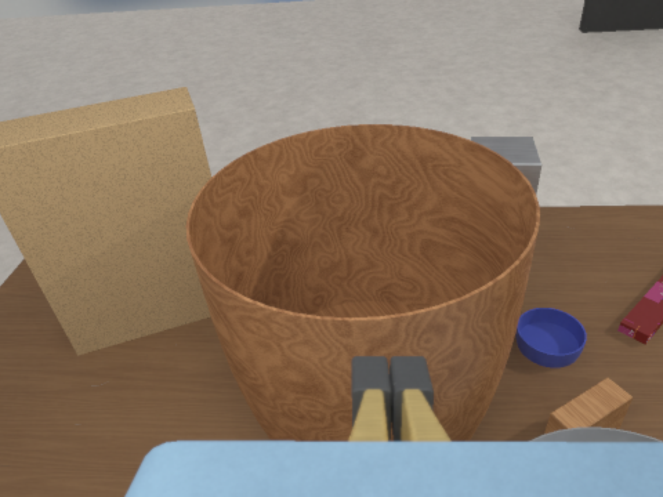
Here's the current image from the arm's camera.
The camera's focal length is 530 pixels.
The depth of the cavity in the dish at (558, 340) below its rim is 1.6 cm.
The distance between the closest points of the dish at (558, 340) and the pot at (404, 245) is 3.6 cm.
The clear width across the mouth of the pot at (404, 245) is 22.3 cm.
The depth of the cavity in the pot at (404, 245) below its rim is 18.6 cm.
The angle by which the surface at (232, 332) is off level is 89 deg.
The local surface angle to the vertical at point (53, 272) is 0 deg.
